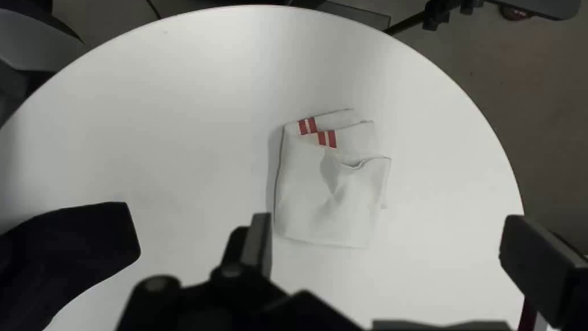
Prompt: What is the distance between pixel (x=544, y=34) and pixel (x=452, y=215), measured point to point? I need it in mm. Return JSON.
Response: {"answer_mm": 1243}

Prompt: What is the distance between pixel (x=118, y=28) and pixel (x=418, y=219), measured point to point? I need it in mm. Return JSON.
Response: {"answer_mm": 1056}

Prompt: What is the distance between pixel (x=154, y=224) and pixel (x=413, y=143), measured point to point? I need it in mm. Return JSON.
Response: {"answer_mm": 394}

